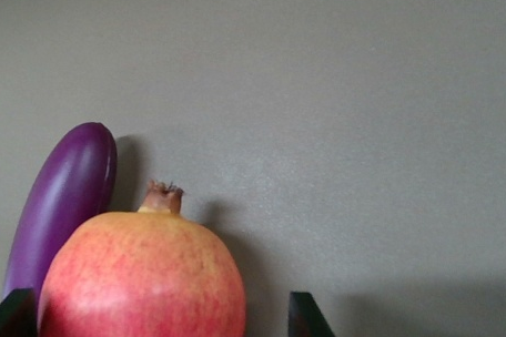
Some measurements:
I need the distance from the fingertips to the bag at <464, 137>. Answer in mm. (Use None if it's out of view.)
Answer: None
